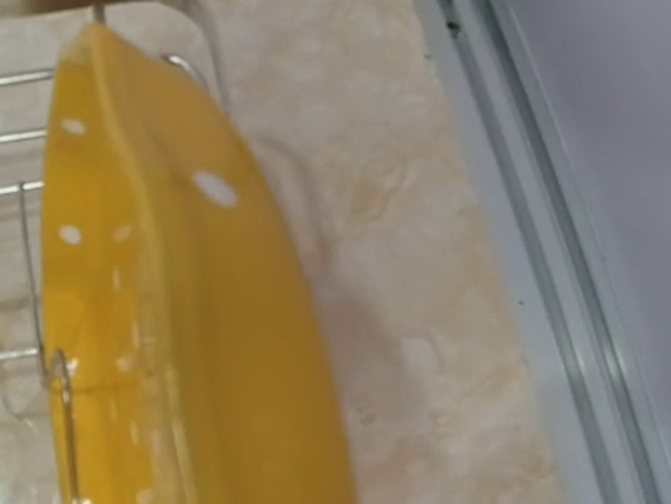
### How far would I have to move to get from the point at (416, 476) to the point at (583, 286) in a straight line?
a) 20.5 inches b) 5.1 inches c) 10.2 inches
b

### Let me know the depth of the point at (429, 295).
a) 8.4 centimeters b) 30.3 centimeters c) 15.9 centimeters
b

